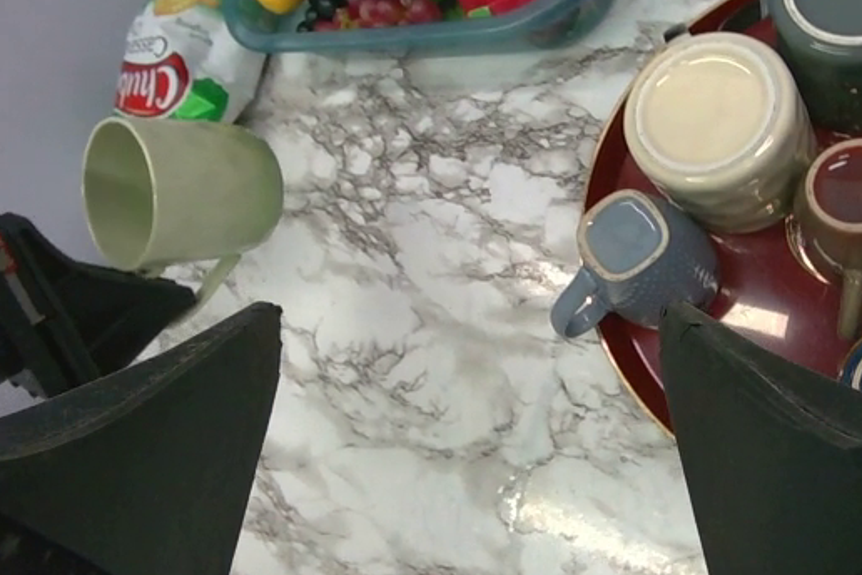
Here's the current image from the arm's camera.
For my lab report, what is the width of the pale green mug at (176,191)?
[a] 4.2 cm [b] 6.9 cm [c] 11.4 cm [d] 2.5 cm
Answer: [c] 11.4 cm
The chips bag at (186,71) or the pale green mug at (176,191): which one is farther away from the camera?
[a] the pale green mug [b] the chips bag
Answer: [b] the chips bag
